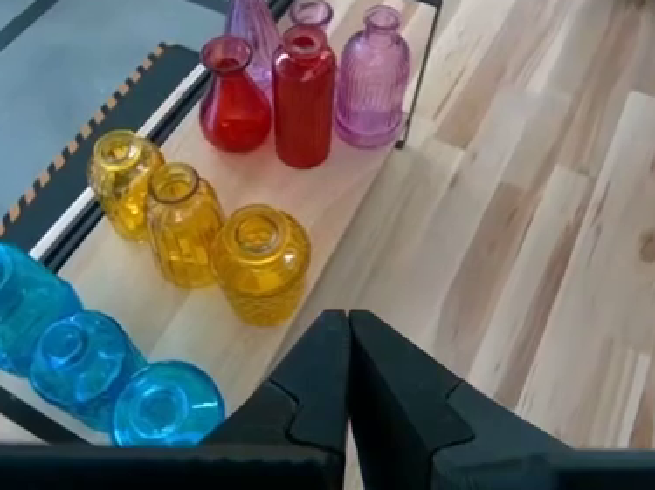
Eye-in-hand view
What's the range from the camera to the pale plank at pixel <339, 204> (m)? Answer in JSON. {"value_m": 0.511}
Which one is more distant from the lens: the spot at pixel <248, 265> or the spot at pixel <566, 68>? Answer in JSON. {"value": "spot at pixel <566, 68>"}
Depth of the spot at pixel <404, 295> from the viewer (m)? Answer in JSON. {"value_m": 0.517}
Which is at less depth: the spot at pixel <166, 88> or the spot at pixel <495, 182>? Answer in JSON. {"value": "spot at pixel <495, 182>"}
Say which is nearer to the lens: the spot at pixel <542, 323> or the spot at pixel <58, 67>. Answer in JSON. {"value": "spot at pixel <542, 323>"}
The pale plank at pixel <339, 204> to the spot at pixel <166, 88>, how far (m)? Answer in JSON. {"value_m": 1.408}
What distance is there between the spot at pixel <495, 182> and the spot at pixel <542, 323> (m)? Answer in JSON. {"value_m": 0.154}
